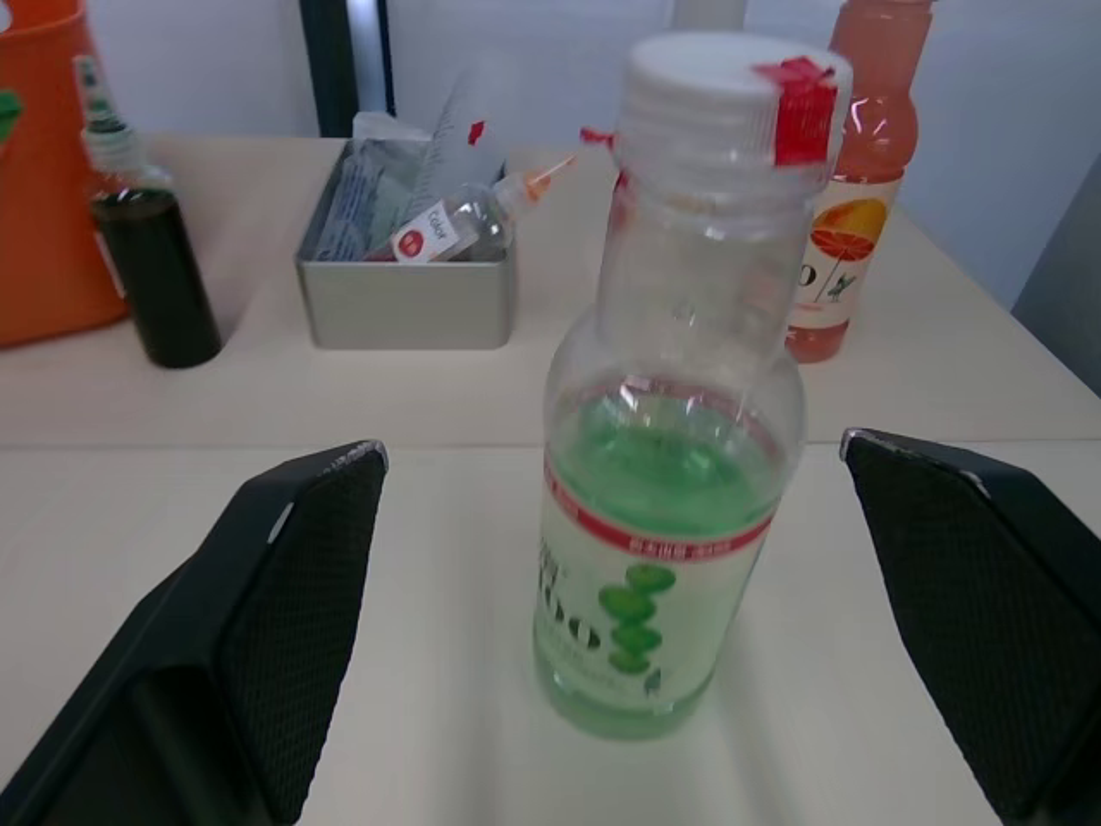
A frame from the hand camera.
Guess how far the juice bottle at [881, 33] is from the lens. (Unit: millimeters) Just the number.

293

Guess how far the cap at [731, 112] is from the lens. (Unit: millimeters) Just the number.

99

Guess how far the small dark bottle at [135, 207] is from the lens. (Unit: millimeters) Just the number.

302

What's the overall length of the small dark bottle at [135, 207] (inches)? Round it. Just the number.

6

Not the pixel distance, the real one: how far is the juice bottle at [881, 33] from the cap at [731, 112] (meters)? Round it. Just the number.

0.26

